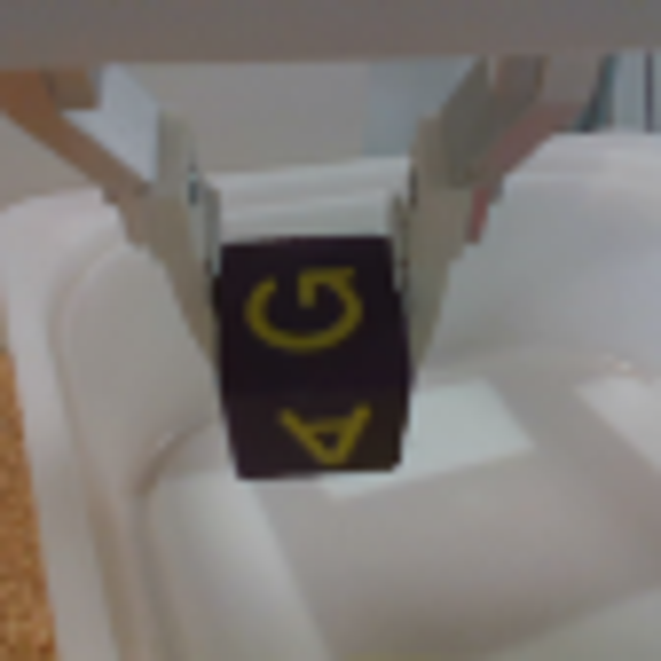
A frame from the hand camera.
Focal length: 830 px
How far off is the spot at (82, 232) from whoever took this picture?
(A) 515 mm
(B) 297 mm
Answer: B
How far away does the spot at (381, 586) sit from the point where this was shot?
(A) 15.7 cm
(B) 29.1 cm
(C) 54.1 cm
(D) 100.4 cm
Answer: B
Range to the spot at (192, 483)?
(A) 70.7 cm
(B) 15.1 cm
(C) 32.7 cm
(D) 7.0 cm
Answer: C
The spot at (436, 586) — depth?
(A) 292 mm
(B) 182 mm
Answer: A
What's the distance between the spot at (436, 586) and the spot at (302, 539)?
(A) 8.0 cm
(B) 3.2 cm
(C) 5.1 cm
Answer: C
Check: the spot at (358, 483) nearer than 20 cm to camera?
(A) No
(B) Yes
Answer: A
